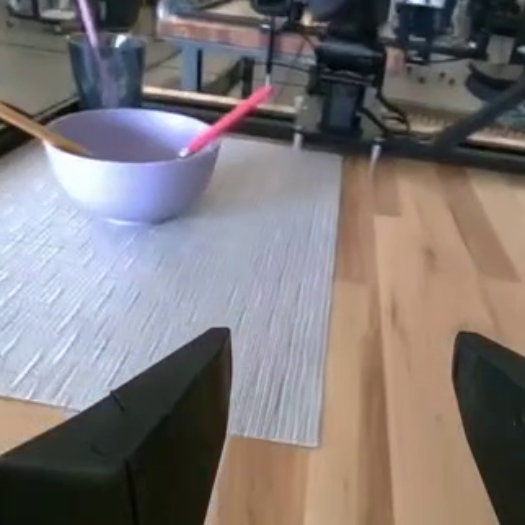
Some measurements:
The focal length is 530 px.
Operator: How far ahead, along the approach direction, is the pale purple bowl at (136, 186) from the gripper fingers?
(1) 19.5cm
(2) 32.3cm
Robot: (2) 32.3cm
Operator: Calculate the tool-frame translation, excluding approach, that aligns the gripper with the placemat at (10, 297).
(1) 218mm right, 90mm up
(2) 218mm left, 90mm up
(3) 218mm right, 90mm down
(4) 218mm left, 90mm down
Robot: (4) 218mm left, 90mm down
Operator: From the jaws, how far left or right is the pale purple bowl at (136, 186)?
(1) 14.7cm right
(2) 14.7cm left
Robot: (2) 14.7cm left
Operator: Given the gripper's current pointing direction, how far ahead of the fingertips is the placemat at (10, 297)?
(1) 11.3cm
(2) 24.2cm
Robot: (2) 24.2cm
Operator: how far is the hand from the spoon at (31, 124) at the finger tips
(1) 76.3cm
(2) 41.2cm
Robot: (2) 41.2cm
